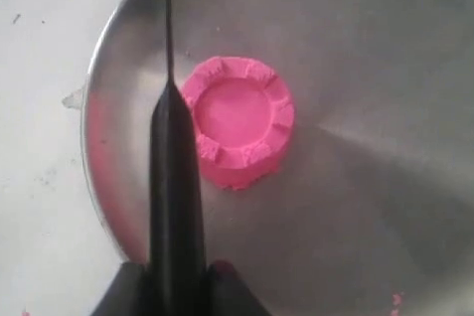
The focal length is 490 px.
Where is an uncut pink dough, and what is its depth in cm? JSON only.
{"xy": [239, 120], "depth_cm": 26.8}
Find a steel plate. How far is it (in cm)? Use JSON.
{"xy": [408, 177], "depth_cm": 27.7}
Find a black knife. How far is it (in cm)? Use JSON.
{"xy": [171, 158], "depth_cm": 12.9}
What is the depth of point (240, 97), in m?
0.273
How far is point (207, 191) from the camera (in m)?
0.284
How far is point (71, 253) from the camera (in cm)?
28.7
